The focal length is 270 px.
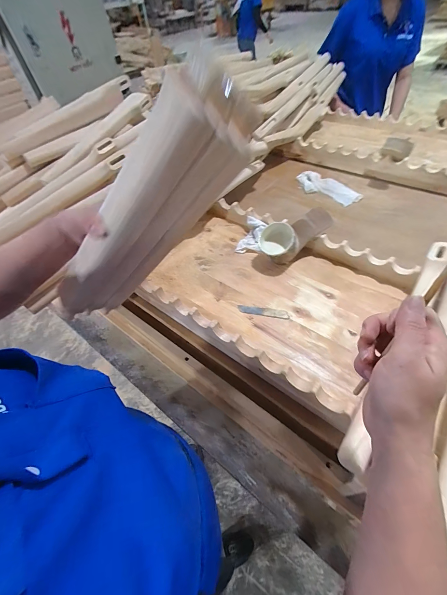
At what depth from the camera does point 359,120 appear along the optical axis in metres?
1.024

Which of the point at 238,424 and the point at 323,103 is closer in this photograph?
the point at 238,424

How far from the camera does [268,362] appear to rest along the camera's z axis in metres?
0.446

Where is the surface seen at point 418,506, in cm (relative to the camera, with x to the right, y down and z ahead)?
(13.1, 14.0, 18.1)

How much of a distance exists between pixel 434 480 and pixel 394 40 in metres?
1.707

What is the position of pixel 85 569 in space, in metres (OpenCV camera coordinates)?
(-0.089, 0.176, 0.175)

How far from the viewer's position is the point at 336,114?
111.1cm

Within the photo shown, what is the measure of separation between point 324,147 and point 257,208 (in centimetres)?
33.9

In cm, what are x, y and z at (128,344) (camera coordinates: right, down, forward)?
(-26.6, 13.1, 75.8)

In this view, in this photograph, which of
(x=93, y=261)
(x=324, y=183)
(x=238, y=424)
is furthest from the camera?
(x=324, y=183)

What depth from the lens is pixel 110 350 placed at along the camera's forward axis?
2.413 feet

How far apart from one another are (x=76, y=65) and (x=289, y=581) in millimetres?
2330

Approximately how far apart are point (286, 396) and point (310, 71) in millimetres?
1362

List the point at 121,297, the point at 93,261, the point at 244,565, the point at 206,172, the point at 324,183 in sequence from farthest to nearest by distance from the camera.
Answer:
the point at 244,565
the point at 324,183
the point at 121,297
the point at 93,261
the point at 206,172

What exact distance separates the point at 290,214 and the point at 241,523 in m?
1.175

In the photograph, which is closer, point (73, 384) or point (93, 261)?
point (73, 384)

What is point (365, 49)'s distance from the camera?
1202mm

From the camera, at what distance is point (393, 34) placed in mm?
1166

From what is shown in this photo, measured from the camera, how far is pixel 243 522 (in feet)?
3.490

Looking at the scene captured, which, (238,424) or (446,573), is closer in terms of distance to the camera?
(446,573)

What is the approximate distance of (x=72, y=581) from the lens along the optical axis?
0.166 meters

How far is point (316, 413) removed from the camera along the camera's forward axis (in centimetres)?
43.4

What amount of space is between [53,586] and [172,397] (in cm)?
49.4
